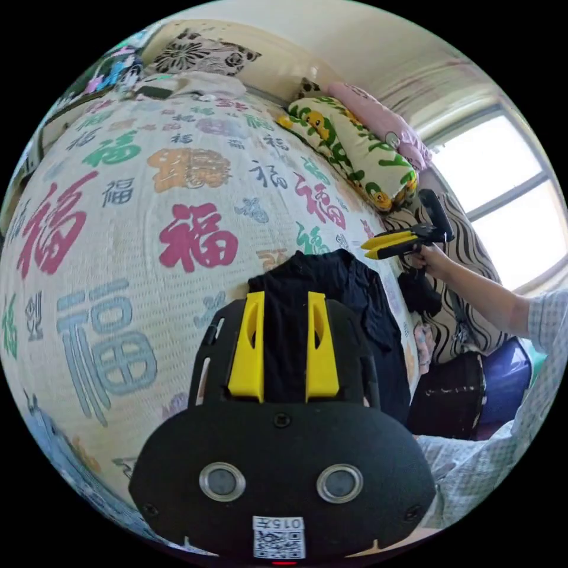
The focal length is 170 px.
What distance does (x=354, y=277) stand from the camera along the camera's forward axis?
1.401 feet

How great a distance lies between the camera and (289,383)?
23.5 centimetres

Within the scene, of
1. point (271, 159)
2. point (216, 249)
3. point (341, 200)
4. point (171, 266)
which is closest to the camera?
point (171, 266)

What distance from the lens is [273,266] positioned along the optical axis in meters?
0.303

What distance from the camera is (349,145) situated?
666 mm

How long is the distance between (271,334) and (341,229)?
0.411 metres

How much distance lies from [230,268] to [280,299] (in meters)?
0.094

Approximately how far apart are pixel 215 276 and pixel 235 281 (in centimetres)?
3.4

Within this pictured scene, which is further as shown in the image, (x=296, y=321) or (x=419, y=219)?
(x=419, y=219)

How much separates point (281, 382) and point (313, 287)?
17.7 centimetres

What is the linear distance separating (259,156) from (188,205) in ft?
1.027

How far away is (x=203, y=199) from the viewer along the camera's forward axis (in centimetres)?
26.2

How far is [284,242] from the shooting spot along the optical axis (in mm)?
335

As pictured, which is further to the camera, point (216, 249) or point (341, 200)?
point (341, 200)

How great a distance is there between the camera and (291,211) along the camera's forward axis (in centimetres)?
38.0

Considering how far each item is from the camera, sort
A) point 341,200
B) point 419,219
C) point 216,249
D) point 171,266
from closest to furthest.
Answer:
point 171,266 → point 216,249 → point 341,200 → point 419,219

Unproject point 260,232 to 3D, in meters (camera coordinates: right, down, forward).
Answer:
(-0.050, -0.112, 0.312)

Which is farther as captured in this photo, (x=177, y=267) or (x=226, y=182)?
(x=226, y=182)

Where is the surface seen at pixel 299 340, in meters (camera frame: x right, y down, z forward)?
(0.022, 0.084, 0.268)

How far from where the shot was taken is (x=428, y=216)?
77.1 cm

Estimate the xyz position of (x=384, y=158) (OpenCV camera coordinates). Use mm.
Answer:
(515, -690, 613)

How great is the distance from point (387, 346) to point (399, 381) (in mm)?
168

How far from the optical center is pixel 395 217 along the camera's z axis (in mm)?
892
